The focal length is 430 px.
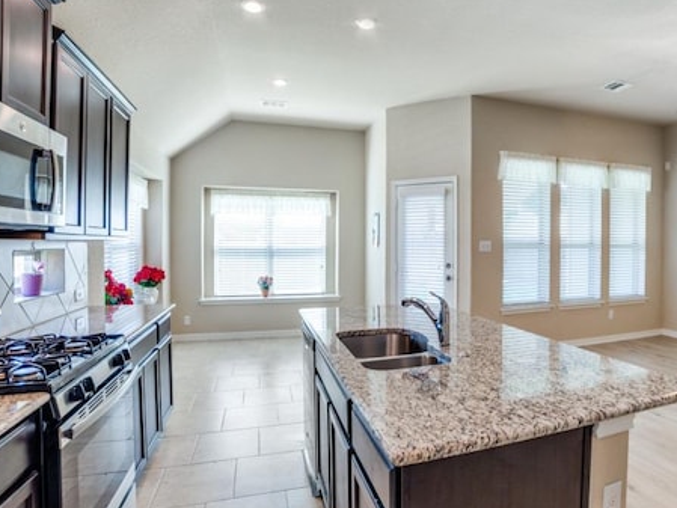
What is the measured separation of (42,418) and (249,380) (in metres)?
2.92

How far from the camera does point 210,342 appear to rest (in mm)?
5695

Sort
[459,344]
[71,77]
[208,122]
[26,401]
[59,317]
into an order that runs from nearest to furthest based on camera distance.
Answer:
[26,401] < [459,344] < [71,77] < [59,317] < [208,122]

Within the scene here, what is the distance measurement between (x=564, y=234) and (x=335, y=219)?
3.03 m

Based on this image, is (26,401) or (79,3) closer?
(26,401)

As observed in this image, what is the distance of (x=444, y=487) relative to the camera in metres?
1.04

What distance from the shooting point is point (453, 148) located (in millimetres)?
4547

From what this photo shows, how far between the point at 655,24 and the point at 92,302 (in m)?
4.54

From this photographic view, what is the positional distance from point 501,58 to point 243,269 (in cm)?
407

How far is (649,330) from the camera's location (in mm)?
5360

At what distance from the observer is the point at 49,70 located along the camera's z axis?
75.4 inches

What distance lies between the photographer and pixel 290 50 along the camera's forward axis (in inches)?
138

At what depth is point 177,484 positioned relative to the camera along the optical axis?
249 cm

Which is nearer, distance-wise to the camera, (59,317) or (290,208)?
(59,317)

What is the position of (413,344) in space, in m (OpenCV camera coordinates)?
(0.38, 0.45, 2.08)

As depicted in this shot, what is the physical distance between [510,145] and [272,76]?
2652mm

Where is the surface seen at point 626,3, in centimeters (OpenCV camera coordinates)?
(189, -164, 255)

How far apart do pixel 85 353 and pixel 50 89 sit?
3.70 ft

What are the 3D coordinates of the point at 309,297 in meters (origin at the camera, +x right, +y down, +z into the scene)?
(-0.35, 0.60, 5.96)

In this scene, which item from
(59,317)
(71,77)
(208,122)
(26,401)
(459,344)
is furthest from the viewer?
(208,122)

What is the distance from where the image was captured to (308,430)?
2.45 m

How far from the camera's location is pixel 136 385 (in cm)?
235
